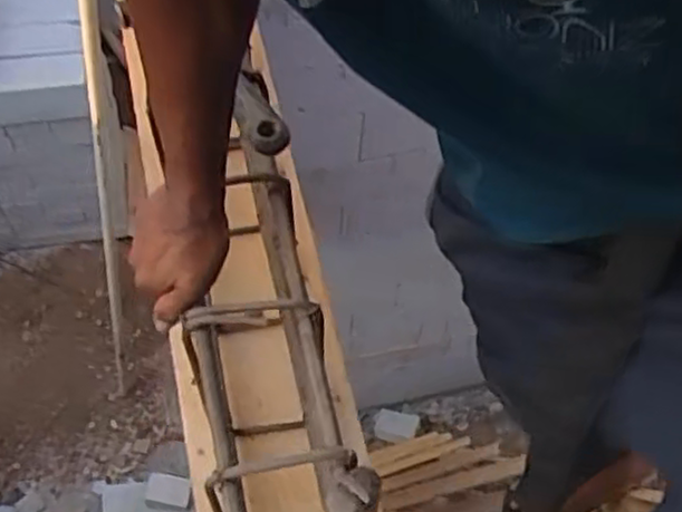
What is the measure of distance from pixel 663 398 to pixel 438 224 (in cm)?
24.6

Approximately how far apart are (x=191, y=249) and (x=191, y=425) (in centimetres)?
27.8

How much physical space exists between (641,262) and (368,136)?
1.47 metres

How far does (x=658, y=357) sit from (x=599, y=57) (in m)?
0.31

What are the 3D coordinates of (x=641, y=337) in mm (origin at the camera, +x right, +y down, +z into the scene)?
(190, 52, 527)

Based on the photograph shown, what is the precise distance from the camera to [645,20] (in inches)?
9.48

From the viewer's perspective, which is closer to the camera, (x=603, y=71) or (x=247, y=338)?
(x=603, y=71)

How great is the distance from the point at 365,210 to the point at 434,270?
53.0 centimetres

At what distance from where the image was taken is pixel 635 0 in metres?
0.23

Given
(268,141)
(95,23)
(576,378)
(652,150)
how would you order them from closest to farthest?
(652,150), (576,378), (268,141), (95,23)

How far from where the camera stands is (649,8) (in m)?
0.24

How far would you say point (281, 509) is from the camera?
2.521ft

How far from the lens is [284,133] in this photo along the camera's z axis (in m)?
0.66

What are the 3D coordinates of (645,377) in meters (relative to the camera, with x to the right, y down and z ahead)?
(0.197, 0.079, 0.537)

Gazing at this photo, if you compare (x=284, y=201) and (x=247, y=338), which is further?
(x=247, y=338)

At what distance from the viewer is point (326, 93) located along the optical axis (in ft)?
5.80

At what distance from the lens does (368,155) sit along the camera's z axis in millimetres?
2004

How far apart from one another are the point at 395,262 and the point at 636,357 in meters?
2.08

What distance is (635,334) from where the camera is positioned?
1.732 ft

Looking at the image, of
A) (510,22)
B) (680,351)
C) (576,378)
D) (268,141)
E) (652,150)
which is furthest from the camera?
(268,141)

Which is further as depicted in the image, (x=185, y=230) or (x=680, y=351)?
(x=185, y=230)

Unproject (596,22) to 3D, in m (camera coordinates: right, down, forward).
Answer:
(0.075, -0.069, 0.248)

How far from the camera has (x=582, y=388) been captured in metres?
0.59
